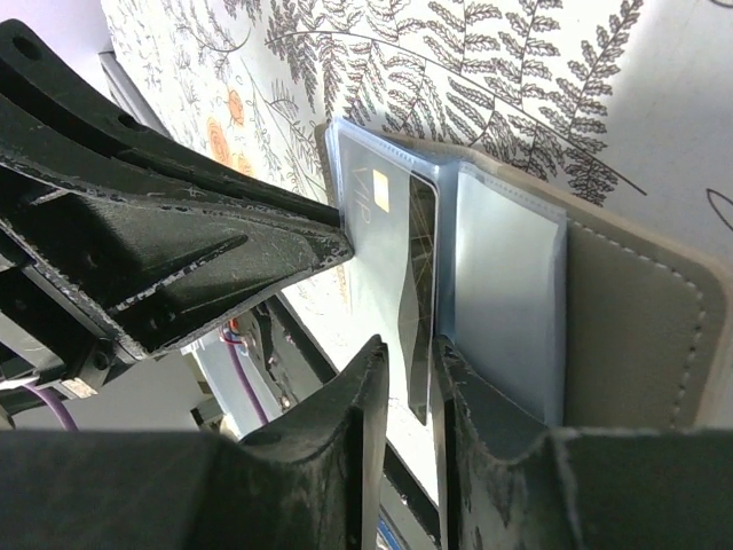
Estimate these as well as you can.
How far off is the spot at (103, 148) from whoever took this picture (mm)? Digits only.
160

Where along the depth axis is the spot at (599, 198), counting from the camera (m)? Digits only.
0.096

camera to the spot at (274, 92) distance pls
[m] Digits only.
0.211

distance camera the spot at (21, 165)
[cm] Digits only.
13.4

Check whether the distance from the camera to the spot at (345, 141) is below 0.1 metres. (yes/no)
no

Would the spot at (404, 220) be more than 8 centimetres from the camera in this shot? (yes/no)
yes

